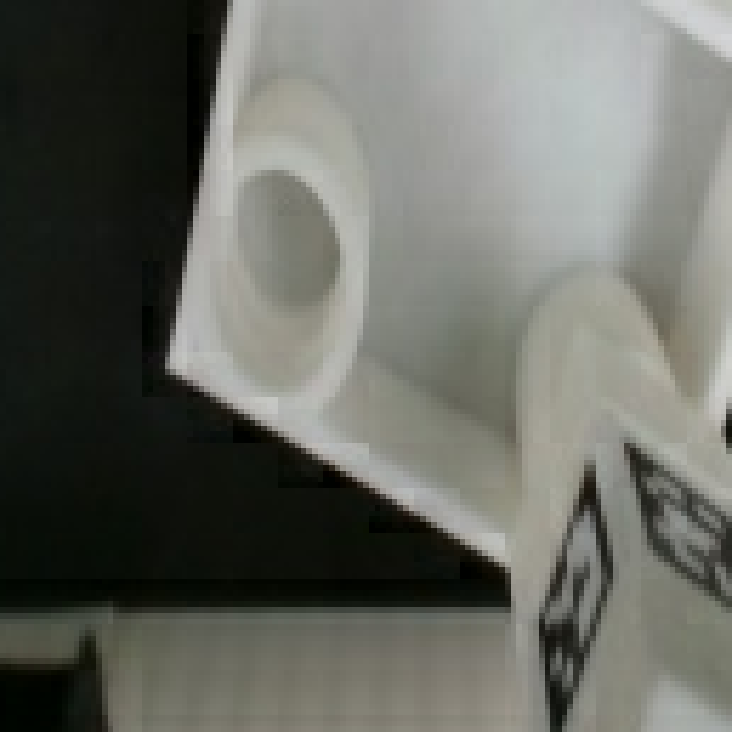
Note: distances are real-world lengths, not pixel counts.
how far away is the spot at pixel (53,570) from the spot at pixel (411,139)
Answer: My estimate is 10.2 centimetres.
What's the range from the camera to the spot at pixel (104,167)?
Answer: It's 19.4 centimetres away.
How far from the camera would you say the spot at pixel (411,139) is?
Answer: 18.7 centimetres or so.
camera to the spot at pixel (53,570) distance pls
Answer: 21.7 centimetres, roughly.
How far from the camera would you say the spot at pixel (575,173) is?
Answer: It's about 18.6 centimetres away.
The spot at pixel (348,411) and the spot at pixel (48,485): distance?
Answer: Approximately 7.6 centimetres.
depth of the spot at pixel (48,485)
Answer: Somewhere near 21.2 centimetres.
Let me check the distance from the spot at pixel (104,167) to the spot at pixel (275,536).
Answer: The distance is about 6.0 centimetres.
